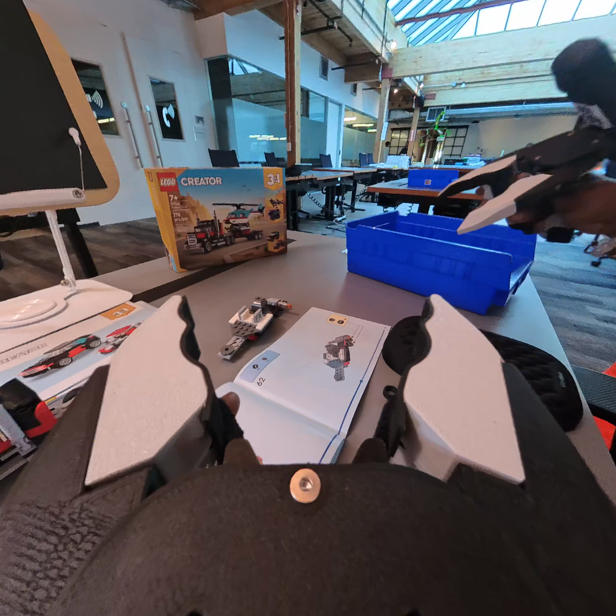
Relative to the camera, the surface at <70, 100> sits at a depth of 0.362 metres.
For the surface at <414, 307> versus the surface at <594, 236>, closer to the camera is the surface at <414, 307>.
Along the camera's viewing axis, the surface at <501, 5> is 4.498 metres out.
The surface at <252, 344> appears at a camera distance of 0.331 metres.
